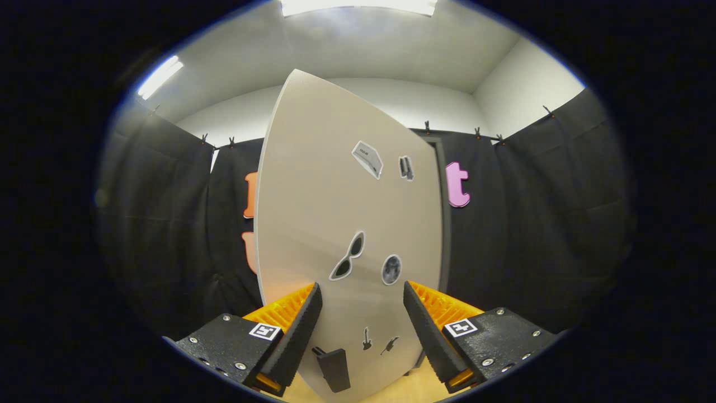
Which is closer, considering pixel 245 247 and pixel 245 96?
pixel 245 247

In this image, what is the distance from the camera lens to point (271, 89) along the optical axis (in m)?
1.496

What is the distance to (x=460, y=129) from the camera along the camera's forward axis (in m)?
1.471

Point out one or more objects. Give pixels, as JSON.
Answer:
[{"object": "dark handle", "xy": [333, 368]}, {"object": "cloth rise white walls", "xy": [521, 84]}, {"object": "white ceiling", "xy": [358, 45]}, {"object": "round grey sticker", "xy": [392, 270]}, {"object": "shoe cabinet door", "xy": [314, 212]}, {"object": "pale tag-shaped sticker", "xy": [368, 158]}]

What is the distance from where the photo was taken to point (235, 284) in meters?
0.773

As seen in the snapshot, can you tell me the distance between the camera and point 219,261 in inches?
31.04

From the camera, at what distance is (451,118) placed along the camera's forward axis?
148.7cm

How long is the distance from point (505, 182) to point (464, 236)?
0.490 metres

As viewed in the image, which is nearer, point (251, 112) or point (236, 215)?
point (236, 215)

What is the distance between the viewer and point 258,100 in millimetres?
1475

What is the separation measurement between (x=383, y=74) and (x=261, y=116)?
4.603ft

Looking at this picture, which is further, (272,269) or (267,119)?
(267,119)

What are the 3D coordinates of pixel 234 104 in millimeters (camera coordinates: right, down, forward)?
(-1624, -1507, 1486)

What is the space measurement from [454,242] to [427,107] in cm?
151.3

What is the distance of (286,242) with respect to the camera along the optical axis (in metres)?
0.129

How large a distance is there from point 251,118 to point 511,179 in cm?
233.3

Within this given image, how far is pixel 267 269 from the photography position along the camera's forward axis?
0.114 meters

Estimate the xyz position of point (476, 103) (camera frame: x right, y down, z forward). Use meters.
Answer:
(1.364, -1.445, 1.522)
